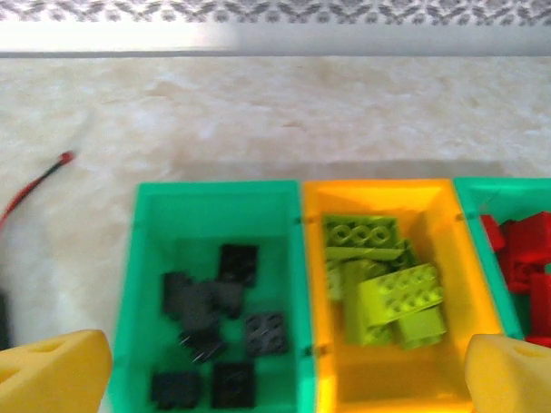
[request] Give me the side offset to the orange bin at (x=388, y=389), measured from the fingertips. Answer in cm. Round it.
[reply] right by 8
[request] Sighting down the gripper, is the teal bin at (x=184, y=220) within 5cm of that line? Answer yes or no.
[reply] no
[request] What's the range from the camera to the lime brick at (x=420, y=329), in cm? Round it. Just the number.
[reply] 27
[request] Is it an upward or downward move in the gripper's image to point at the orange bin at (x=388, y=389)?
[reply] down
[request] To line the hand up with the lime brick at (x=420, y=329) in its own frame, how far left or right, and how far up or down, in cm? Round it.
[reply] right by 10; down by 12
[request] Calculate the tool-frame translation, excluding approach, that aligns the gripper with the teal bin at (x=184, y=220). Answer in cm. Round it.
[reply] left by 8; down by 5
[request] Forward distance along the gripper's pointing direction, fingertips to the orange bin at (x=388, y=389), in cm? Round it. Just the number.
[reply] 12
